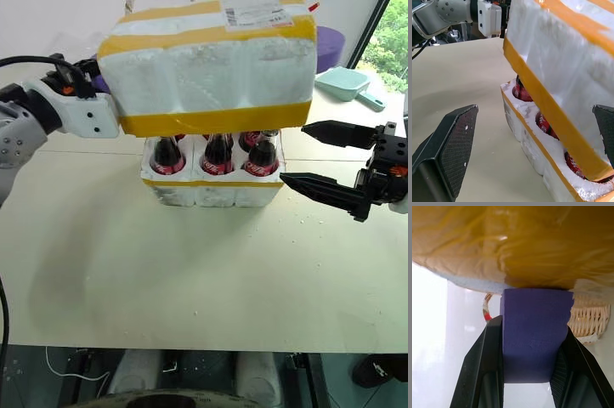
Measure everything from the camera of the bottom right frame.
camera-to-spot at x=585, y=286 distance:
3 inches
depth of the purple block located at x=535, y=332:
3 inches
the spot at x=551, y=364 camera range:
3 inches
